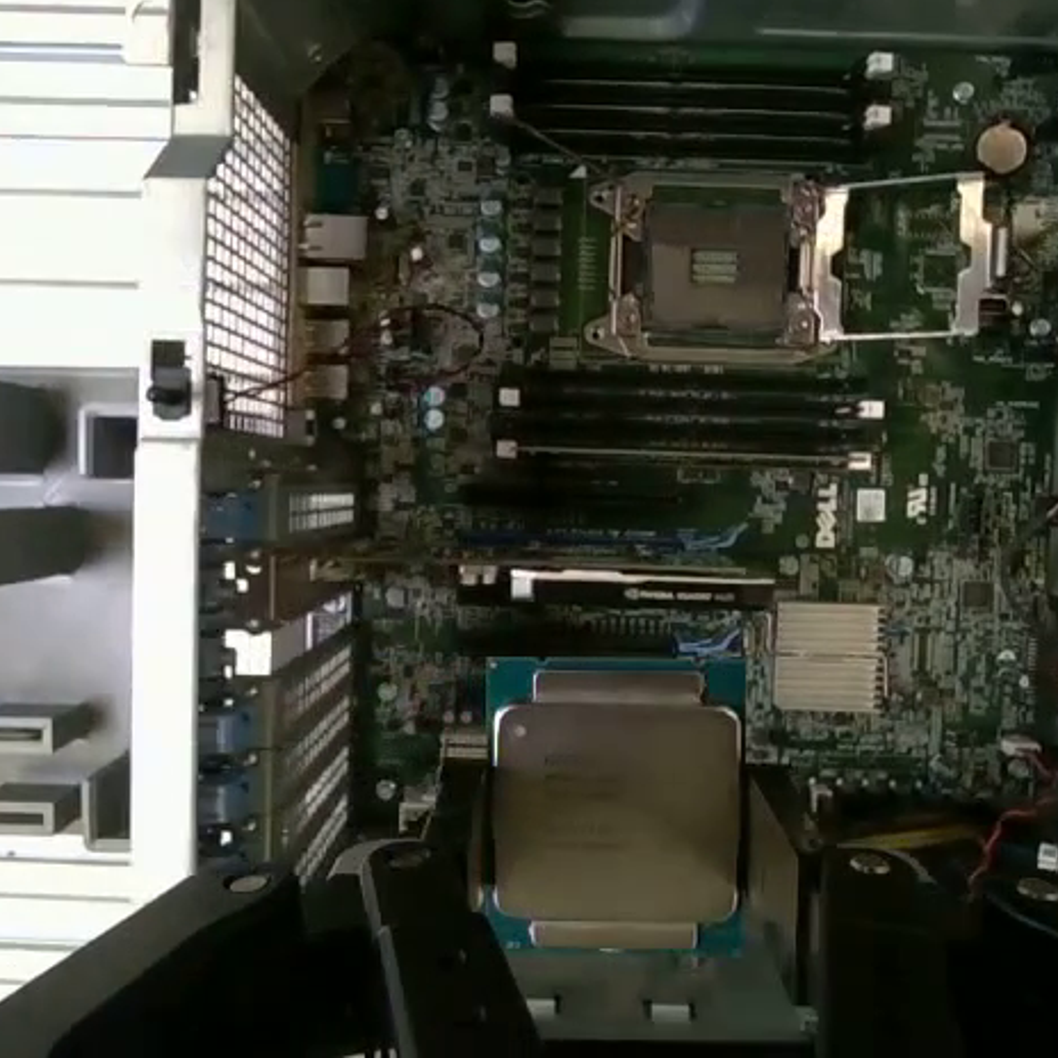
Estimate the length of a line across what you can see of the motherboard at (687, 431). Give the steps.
True span: about 30.3 cm
Opposite edges: (312, 435), (1049, 428)
Apparent span = sqrt((1049 - 312)^2 + (435 - 428)^2) = 737 px
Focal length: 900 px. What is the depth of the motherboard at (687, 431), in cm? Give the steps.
Distance from the camera = focal length * true span / apparent span = 900 * 30.3 / 737 = 37.0 cm
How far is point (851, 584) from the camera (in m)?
0.375
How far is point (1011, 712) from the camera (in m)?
0.375
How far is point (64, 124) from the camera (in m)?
0.391
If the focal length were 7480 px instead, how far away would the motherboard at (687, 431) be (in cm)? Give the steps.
Distance from the camera = focal length * true span / apparent span = 7480 * 30.3 / 737 = 307.5 cm
